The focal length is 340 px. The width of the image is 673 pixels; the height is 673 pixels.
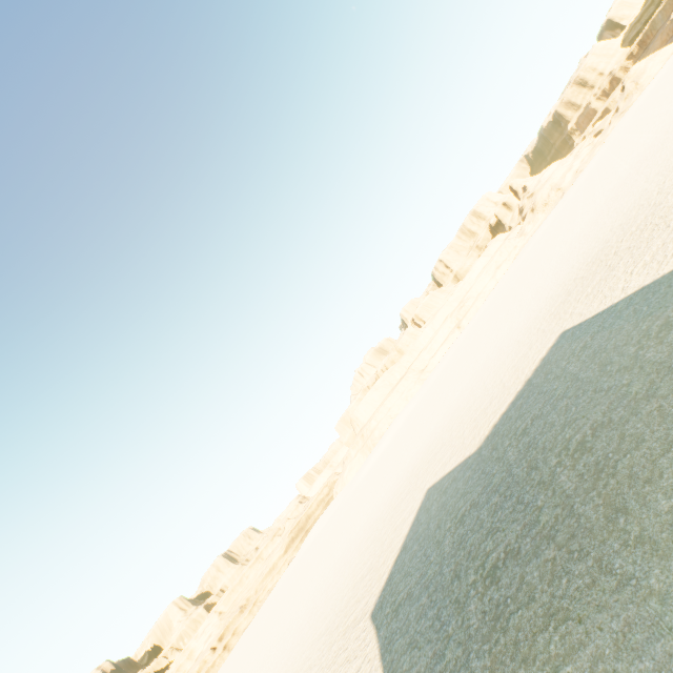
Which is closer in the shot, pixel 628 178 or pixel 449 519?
pixel 449 519

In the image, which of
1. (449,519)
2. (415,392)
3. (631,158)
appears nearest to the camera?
(449,519)

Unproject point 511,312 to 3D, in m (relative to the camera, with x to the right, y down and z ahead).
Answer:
(17.24, -2.33, 33.12)

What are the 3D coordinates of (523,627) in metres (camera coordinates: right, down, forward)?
(3.42, 5.33, 6.16)

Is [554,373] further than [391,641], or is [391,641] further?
[554,373]

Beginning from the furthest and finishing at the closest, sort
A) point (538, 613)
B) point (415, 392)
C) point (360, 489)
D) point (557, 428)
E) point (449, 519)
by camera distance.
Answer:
point (415, 392)
point (360, 489)
point (449, 519)
point (557, 428)
point (538, 613)

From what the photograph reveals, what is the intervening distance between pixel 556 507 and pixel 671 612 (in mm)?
3424

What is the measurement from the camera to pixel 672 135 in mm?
21906

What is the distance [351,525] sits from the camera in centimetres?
3425

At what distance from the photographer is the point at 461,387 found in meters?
30.4

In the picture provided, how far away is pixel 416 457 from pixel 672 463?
22446 mm

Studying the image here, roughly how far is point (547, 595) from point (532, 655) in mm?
992

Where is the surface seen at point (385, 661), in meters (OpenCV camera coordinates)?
(1.42, 9.48, 9.80)

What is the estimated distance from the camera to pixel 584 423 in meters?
8.82

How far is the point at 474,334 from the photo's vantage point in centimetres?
5200

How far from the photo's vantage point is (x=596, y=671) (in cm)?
455

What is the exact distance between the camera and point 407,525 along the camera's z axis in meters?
16.9

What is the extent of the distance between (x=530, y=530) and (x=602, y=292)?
11111 mm

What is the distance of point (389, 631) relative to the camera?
1087 cm

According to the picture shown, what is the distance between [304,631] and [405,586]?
1450cm

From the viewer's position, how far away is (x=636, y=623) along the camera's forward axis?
4.51 meters

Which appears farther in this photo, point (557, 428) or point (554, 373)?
point (554, 373)

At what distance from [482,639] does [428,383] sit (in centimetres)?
6186
